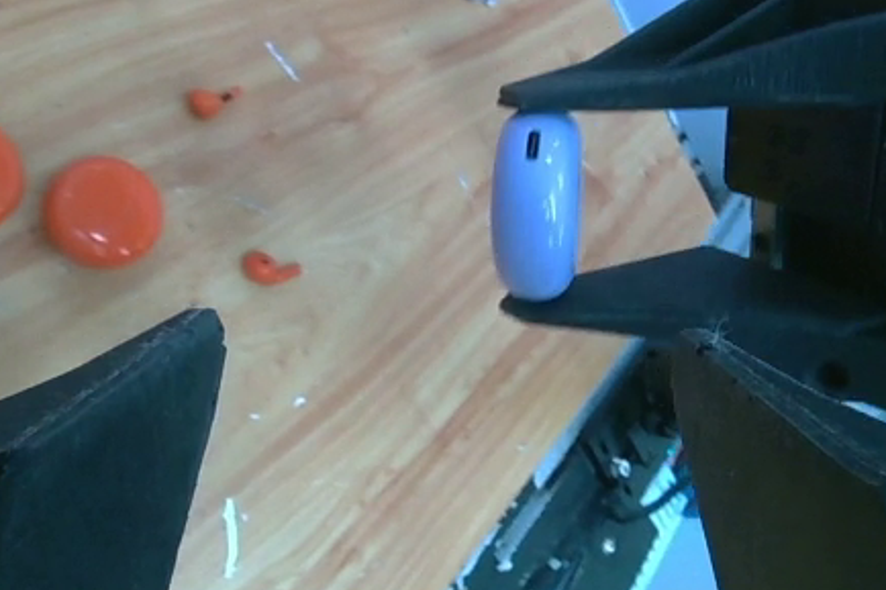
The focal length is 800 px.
**What is the fingertip distance to the rounded lilac charging case at pixel x=537, y=158 in cm? A rough figure will do.**
5 centimetres

